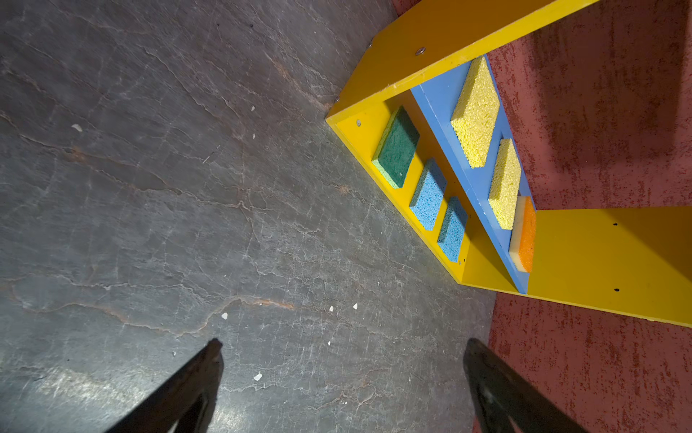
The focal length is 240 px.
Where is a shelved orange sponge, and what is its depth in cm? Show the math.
Pixel: (524, 215)
Edges: (519, 270), (526, 196)
Size in the image = √((526 − 519)² + (270 − 196)²) = 74 px
True size ≈ 13.0 cm
Distance = focal length × true size / size in the image = 240 × 13.0 / 74 = 42.2 cm
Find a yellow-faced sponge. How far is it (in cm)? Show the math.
Pixel: (508, 169)
Edges: (499, 223), (512, 142)
Size in the image = √((512 − 499)² + (223 − 142)²) = 82 px
True size ≈ 12.9 cm
Distance = focal length × true size / size in the image = 240 × 12.9 / 82 = 37.8 cm
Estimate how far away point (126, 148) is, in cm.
20.3
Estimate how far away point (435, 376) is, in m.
0.53
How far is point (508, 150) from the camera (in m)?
0.39
